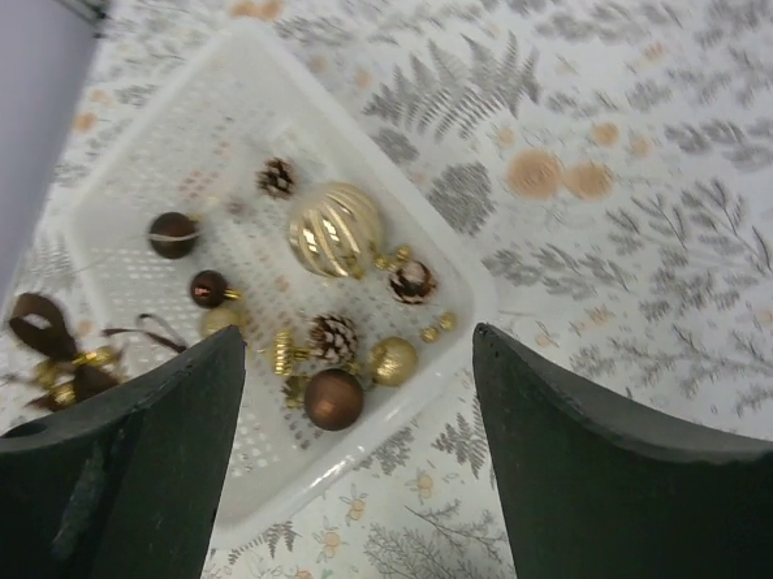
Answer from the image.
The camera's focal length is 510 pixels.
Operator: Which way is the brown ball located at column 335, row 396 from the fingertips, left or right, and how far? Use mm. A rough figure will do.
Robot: left: 18
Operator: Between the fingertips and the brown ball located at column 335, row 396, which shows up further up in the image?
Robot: the fingertips
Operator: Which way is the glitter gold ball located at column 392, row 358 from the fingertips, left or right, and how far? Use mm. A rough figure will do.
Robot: right: 25
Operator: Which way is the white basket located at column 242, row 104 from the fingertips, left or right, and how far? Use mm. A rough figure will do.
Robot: left: 109
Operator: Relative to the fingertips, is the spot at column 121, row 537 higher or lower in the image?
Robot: lower
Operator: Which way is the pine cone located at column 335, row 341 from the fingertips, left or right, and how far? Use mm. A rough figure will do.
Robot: left: 18
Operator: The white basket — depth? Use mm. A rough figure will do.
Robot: 480
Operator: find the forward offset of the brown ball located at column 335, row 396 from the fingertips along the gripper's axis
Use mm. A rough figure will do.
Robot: 95
